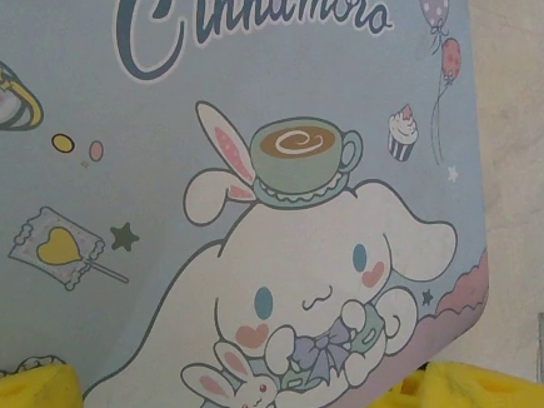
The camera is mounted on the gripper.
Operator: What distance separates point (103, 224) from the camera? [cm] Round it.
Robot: 9
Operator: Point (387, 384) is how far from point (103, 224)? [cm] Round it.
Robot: 10
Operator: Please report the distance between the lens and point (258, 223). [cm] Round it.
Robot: 11
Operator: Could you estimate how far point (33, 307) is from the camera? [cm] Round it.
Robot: 9
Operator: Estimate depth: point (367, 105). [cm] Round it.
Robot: 13
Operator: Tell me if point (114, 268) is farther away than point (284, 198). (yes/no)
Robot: No.
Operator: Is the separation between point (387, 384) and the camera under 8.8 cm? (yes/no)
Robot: No.
